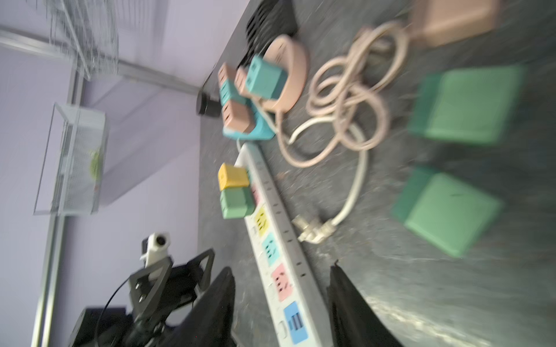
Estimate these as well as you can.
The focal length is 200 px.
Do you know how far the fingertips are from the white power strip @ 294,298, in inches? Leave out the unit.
6.3
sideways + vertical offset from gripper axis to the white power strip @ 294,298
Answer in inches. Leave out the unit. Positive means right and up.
0.7, -5.4
